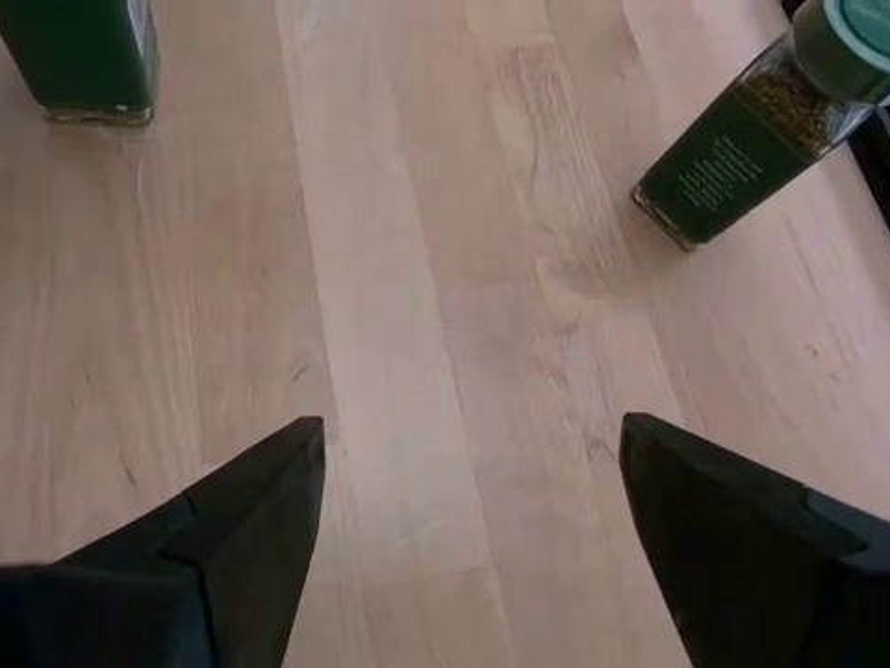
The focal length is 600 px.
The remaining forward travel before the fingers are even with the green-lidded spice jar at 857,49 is 10.6 cm.
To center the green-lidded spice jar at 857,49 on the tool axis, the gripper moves 12.5 cm to the right and 7.4 cm up.
